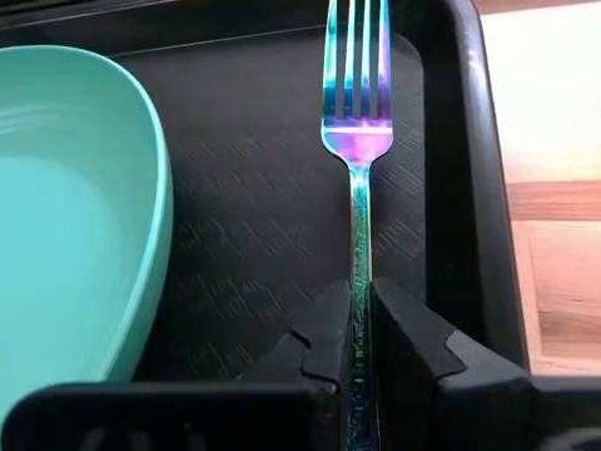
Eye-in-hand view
Prompt: From the spot at (436, 88), how far is the fork at (356, 149)? In centimetres, please. Round it. Just the number.
Response: 5

Prompt: Which one's nearer, the spot at (552, 33) or the spot at (353, 427)?
Response: spot at (353, 427)

Prompt: Along the camera's depth axis, how much farther is the spot at (122, 212) than the spot at (338, 242)? In centimetres, please. Round it. Just the number.
Response: 3

Prompt: Give the pixel coordinates of a plate.
Response: (29, 214)

Prompt: Estimate the real-world distance between the tray at (267, 226) and the spot at (426, 313). In centimetres, please. Round it. Just the number.
Response: 8

